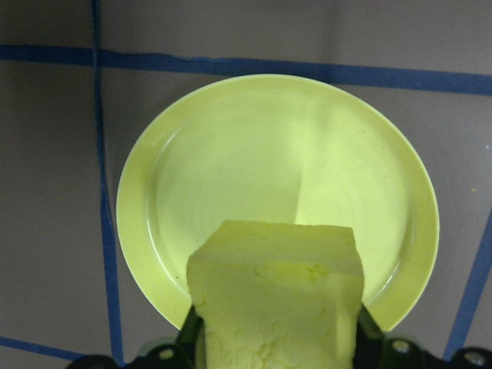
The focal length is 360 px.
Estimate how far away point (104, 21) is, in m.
0.20
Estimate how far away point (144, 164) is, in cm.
22.1
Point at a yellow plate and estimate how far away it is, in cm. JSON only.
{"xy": [154, 224], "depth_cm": 23.8}
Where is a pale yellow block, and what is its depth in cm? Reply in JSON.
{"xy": [279, 297], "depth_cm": 12.1}
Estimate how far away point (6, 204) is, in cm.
26.1
